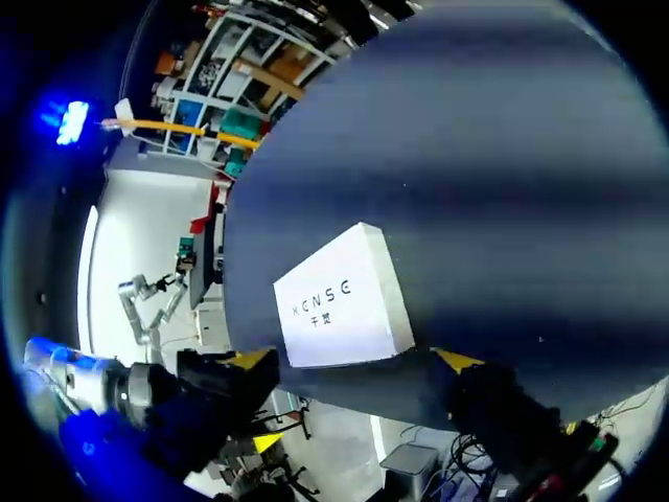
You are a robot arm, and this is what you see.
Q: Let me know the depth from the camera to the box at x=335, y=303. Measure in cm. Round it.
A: The depth is 26 centimetres.
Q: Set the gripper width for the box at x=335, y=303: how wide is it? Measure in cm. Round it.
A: Maybe 15 centimetres.
